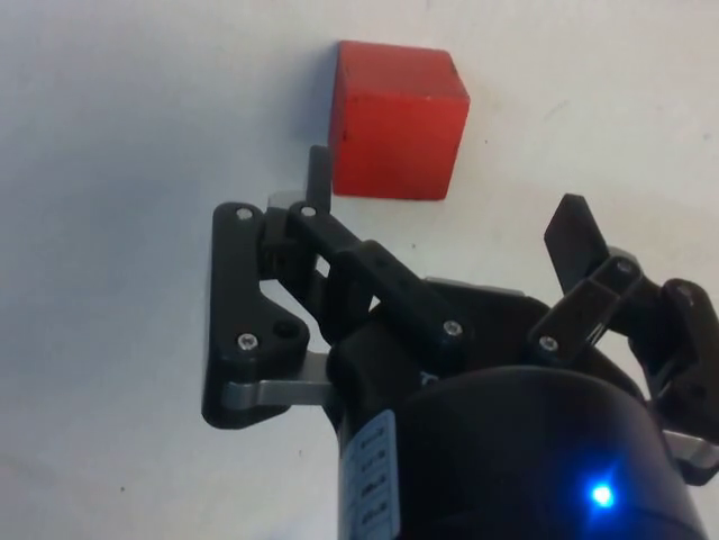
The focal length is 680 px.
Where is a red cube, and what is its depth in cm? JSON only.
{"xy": [396, 119], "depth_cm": 27.1}
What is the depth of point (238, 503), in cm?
51.8
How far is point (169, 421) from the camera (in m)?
0.45
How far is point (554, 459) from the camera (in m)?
0.11
